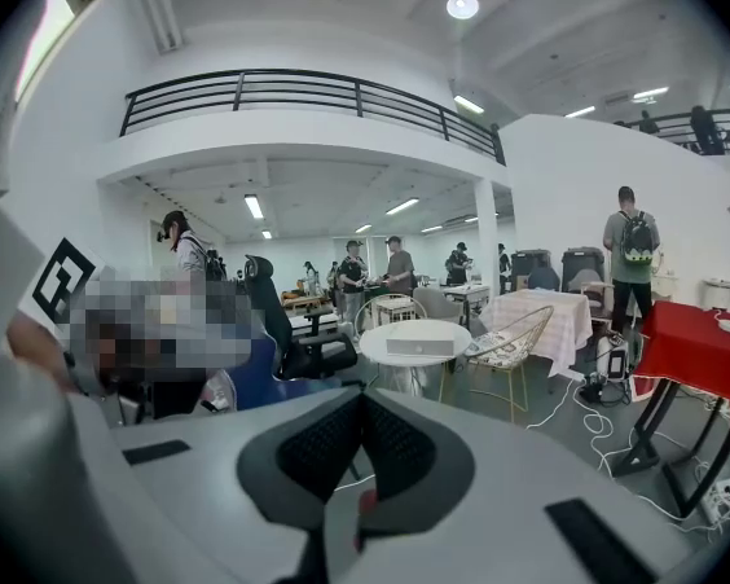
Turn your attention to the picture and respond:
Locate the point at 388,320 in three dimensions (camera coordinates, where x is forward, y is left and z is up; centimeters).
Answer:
(246.8, -30.6, -36.4)

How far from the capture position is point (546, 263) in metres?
2.389

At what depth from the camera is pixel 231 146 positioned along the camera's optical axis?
1.468m

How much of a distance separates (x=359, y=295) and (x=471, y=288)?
1.863m

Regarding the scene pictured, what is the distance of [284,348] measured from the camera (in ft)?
3.829

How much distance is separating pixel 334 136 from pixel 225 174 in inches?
71.12

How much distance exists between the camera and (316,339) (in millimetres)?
1054

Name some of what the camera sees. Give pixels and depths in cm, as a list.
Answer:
- table (414, 332): 72.9 cm

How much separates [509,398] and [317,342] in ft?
4.679

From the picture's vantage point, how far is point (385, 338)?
883mm

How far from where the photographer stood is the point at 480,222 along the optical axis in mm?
3034

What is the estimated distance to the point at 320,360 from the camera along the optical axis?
1.093 metres

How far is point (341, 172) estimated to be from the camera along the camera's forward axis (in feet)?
9.856

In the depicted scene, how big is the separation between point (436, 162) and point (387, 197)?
203.6 cm

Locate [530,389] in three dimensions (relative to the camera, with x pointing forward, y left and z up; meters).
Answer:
(1.141, -1.268, -0.746)

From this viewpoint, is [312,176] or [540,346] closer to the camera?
[540,346]

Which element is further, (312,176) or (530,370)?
(312,176)

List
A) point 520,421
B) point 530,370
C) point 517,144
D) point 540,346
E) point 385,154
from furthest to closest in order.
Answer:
point 517,144, point 385,154, point 530,370, point 540,346, point 520,421
